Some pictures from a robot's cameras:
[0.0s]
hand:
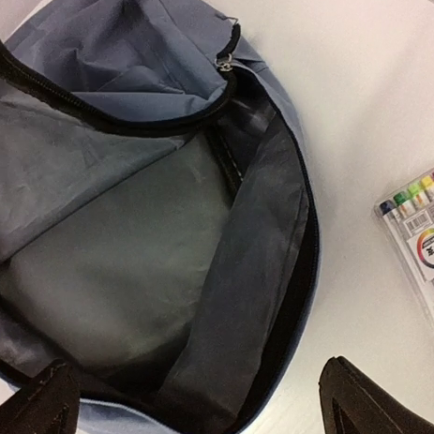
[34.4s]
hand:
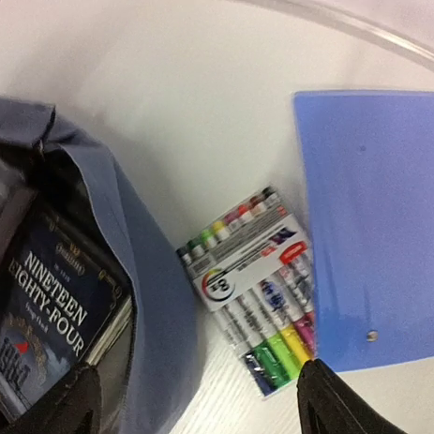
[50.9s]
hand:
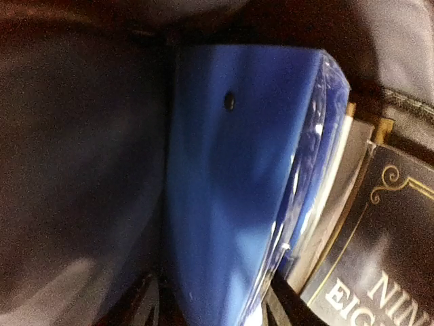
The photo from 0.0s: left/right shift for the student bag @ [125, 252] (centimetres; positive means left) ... 5.6
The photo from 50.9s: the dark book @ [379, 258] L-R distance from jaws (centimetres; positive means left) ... -7.3
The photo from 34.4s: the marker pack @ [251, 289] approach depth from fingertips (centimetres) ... 13.1
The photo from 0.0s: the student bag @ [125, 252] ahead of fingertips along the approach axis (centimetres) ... 12.5
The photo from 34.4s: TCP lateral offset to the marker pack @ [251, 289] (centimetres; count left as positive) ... -3.6
